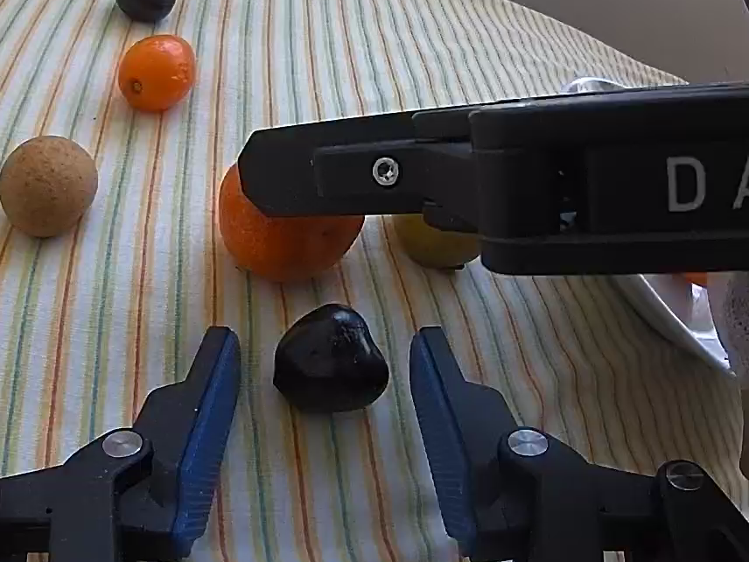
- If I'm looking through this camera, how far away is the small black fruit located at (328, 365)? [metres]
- 0.113 m
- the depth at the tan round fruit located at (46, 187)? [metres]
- 0.116 m
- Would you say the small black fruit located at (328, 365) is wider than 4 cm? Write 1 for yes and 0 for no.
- 0
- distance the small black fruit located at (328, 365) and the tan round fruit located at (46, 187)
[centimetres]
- 7.7 cm
